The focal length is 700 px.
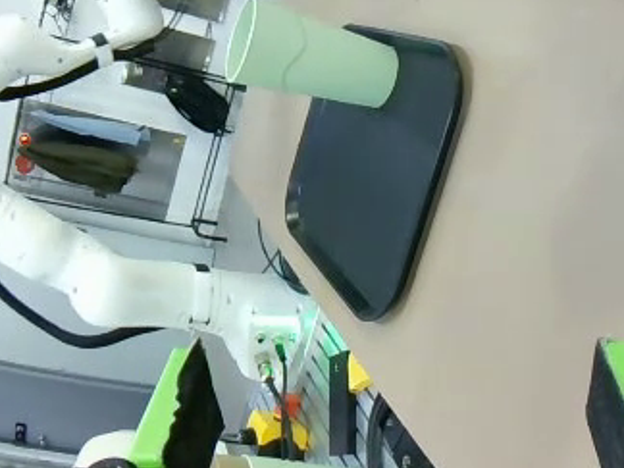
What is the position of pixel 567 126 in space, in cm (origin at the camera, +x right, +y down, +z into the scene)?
(16.8, -7.0, 43.7)

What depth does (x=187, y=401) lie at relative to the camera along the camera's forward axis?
128 mm

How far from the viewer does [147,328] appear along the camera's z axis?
113.7 cm

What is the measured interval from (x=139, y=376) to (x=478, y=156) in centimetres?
460.0

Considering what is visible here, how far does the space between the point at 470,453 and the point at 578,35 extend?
30.3 centimetres

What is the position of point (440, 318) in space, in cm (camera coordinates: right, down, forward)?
(10.0, 6.8, 54.6)

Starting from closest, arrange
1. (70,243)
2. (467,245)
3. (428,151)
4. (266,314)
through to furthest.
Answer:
(467,245) < (428,151) < (70,243) < (266,314)

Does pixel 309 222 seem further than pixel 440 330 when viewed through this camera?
Yes

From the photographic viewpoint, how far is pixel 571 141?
43.0cm

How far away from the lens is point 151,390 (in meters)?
4.936

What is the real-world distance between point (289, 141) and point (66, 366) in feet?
13.591

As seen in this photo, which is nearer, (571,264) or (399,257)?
(571,264)

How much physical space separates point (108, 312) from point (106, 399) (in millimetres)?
4339

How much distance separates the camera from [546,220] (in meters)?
0.444

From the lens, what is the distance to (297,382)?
114.7cm

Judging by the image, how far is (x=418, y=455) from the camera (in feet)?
2.553

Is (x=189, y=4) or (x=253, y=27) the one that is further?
(x=189, y=4)

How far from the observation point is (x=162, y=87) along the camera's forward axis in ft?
14.072

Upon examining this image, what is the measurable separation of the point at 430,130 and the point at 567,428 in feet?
0.970

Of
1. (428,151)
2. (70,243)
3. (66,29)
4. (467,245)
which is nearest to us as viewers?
(467,245)

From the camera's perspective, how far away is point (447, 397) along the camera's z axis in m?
0.519

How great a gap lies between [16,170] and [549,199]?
4.295 meters

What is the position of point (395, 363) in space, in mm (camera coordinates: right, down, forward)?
(71, 113, 599)
